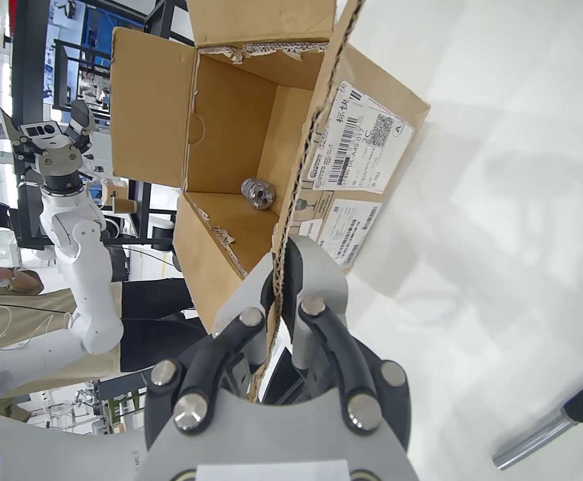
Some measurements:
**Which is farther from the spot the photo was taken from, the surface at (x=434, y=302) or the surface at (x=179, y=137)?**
surface at (x=179, y=137)

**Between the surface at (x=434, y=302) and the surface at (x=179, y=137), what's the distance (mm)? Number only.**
439

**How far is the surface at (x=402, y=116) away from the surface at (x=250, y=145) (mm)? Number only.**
306

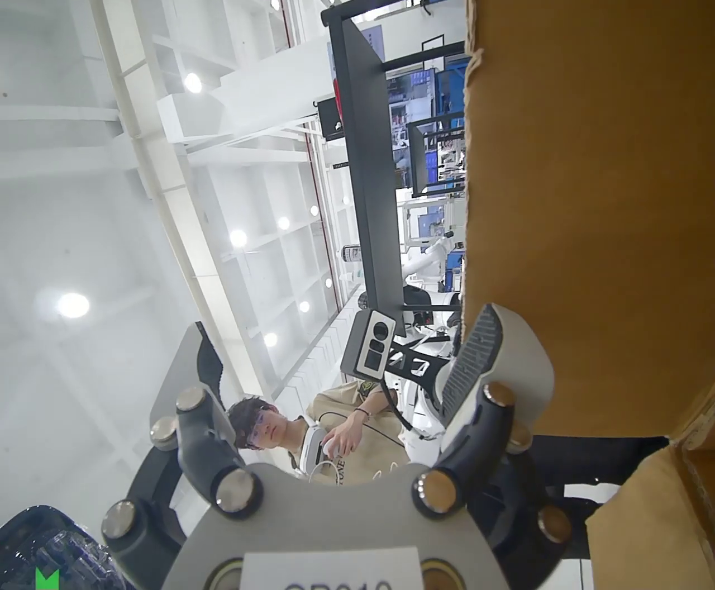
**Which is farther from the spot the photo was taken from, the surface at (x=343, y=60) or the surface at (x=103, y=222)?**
surface at (x=103, y=222)

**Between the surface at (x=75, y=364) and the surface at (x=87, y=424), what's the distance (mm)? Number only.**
875

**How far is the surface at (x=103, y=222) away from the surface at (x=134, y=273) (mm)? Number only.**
840

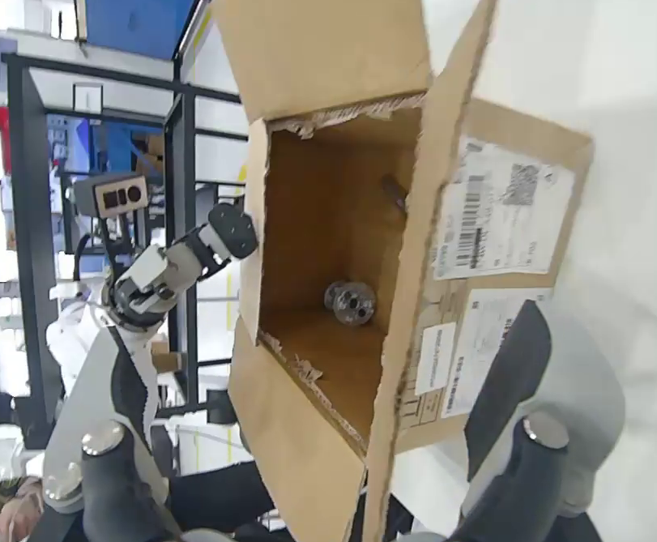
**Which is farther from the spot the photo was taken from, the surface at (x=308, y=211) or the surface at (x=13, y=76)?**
surface at (x=13, y=76)

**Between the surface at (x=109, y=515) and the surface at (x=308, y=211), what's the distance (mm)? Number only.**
473

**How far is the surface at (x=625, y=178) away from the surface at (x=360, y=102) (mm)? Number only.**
190

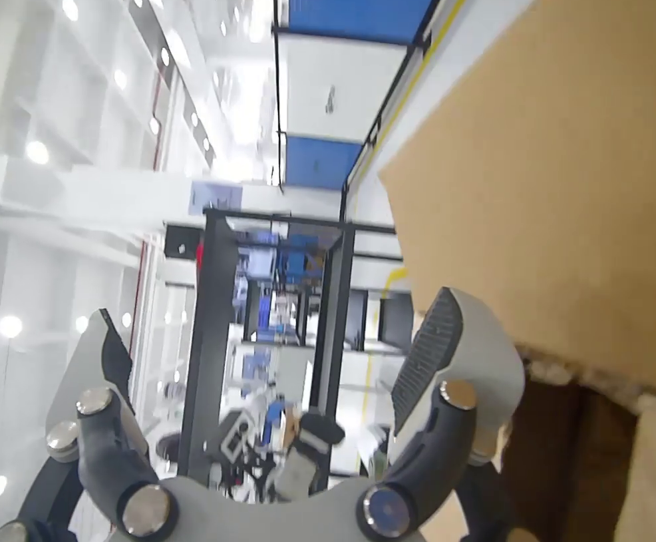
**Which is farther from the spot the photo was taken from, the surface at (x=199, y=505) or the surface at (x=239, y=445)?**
surface at (x=239, y=445)

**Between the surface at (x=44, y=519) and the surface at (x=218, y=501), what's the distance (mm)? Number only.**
36

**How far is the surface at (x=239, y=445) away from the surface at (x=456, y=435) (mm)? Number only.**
416

